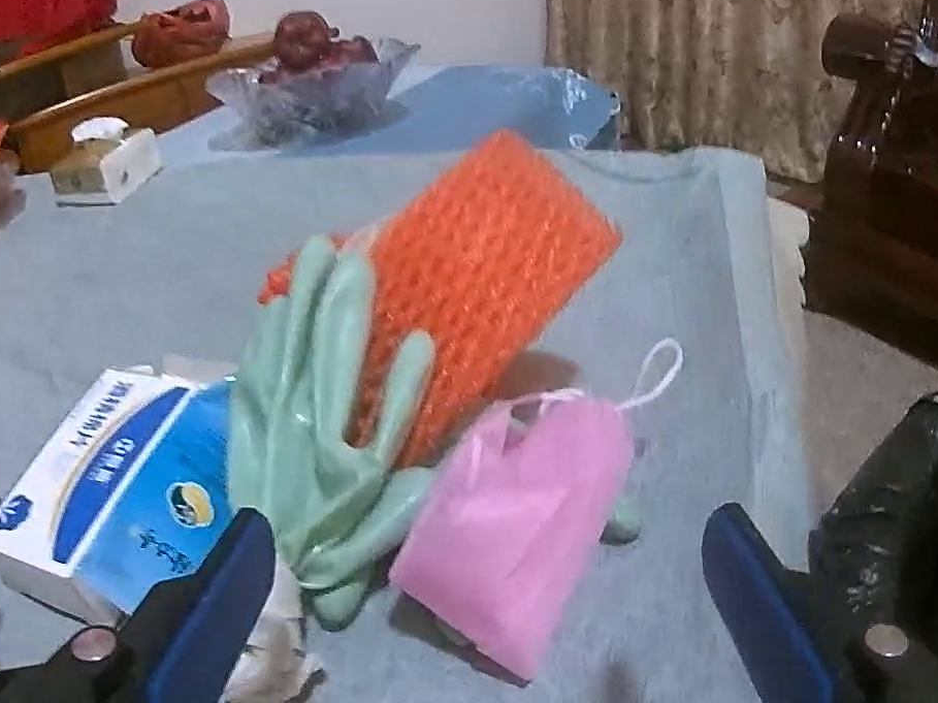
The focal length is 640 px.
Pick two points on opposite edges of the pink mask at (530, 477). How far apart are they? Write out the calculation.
Physical span ~ 4.8 cm
Edges: (459, 443), (609, 515)
Span in pixels = sqrt((609 - 459)**2 + (515 - 443)**2) = 166 px
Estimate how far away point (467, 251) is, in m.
0.214
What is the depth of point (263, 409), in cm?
19.4
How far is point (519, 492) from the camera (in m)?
0.165
